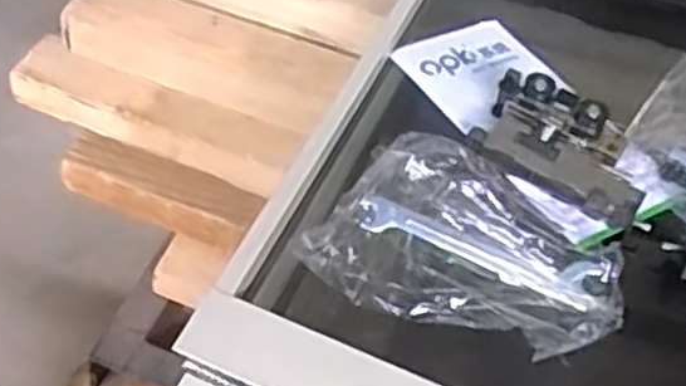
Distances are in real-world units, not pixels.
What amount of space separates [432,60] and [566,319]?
185mm

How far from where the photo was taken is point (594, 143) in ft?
1.507

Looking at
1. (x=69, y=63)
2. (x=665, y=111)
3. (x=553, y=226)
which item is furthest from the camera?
(x=69, y=63)

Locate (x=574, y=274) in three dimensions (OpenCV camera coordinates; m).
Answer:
(0.103, 0.036, 0.406)

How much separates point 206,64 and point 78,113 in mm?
161

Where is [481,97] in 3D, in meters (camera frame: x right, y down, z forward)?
(0.077, -0.053, 0.500)

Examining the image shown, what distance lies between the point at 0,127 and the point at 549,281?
0.955m

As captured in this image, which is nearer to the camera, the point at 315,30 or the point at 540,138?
the point at 540,138

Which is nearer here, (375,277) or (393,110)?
(375,277)

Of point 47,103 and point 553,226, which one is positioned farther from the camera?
point 47,103

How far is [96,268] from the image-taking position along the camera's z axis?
3.652 ft

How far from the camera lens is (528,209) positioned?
42.6 cm

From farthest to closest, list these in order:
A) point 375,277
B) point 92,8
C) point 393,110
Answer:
point 92,8
point 393,110
point 375,277

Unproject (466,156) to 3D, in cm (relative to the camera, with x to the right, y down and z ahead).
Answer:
(5.8, -1.7, 42.6)

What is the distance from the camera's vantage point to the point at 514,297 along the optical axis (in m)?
0.393

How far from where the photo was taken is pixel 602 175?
44.5 cm

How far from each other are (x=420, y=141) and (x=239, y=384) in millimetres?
145

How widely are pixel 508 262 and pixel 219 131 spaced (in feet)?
1.308

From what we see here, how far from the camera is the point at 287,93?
669mm

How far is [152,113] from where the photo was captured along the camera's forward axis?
2.345 feet

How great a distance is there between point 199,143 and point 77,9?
141 millimetres

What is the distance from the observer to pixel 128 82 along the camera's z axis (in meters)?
0.724

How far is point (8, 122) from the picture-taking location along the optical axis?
117.0cm
